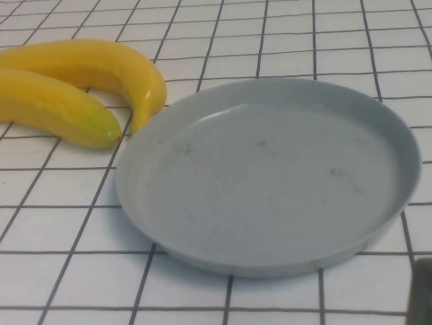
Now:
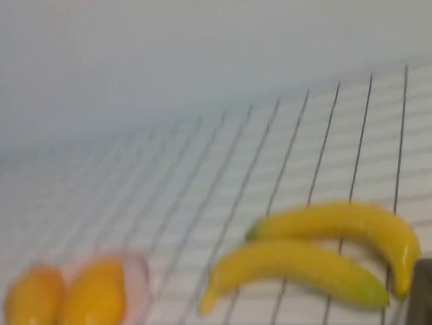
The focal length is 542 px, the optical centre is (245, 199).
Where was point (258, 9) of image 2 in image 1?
out of view
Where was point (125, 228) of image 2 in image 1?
out of view
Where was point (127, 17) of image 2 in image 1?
out of view
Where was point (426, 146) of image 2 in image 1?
[196, 21]
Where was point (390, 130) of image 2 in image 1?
[164, 6]
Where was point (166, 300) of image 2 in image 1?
out of view
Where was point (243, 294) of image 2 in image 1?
out of view
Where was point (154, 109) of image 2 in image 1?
out of view
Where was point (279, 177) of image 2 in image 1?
[31, 36]
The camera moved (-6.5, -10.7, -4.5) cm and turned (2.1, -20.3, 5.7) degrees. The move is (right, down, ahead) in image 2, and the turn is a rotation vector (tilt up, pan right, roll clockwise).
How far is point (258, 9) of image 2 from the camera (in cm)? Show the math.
Same point in image 1: out of view, so can't triangulate
Estimated depth ≈ 74.0 cm
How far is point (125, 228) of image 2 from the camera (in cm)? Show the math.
Same point in image 1: out of view, so can't triangulate
Estimated depth ≈ 70.8 cm
